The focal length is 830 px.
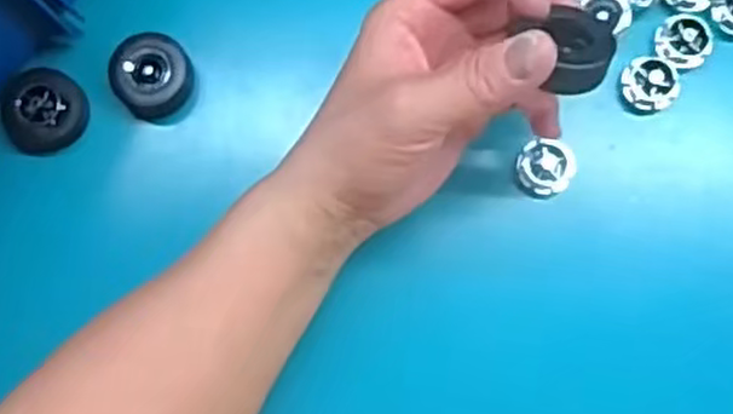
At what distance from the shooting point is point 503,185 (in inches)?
15.42

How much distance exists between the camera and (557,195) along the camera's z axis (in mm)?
391

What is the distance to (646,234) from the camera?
389mm

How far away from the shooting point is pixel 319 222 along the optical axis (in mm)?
333

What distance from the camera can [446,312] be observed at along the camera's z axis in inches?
15.26

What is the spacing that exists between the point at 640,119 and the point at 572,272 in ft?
0.266

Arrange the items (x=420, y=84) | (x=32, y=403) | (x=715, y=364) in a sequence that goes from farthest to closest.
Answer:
(x=715, y=364) > (x=32, y=403) > (x=420, y=84)

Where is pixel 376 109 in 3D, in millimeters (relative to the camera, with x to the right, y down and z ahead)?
(4, -36, 308)

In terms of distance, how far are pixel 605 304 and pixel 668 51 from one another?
4.84 inches

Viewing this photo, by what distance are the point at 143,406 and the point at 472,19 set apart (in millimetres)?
205

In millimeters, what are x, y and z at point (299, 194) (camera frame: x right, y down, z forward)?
(-27, -5, 330)

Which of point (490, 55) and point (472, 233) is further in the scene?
point (472, 233)

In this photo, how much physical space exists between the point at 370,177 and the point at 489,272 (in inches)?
4.01

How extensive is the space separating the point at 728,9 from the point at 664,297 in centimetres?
14.1

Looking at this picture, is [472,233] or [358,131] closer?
[358,131]

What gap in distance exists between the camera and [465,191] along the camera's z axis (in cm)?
39.2

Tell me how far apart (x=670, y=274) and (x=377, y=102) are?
17.1 cm

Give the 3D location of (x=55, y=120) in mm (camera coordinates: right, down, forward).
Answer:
(-149, -41, 398)

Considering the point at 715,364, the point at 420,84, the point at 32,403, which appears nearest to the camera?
the point at 420,84

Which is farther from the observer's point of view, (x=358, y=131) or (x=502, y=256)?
(x=502, y=256)

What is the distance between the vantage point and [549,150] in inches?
15.19

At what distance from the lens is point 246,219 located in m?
0.339

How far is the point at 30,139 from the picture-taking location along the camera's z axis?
40.0cm
